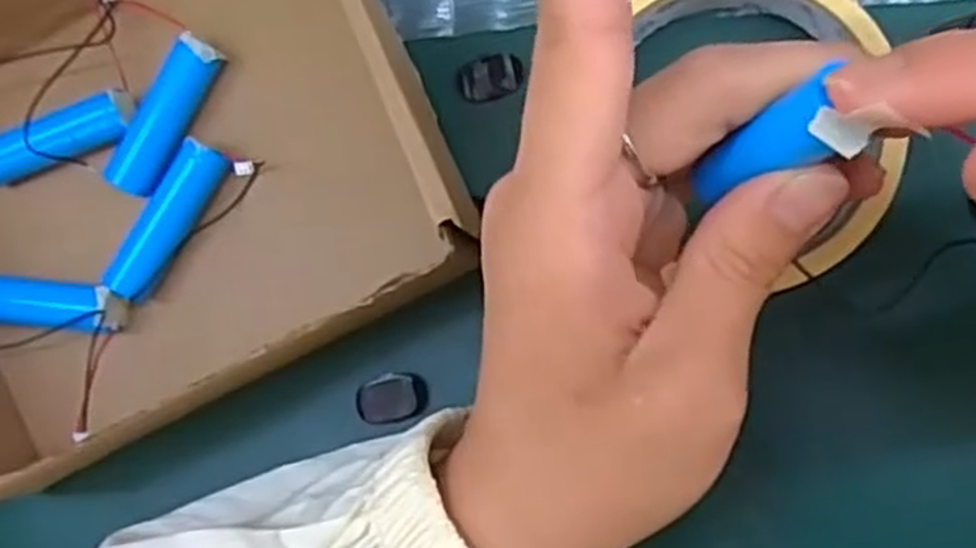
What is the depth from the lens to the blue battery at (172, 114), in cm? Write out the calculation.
Edges: (205, 41), (121, 192)
Real size across the view ≈ 5.2 cm
Size in pixels = √((205 - 121)² + (192 - 41)²) = 173 px
Focal length ≈ 940 px
Distance = focal length · real size / size in pixels = 940 · 5.2 / 173 = 28.3 cm
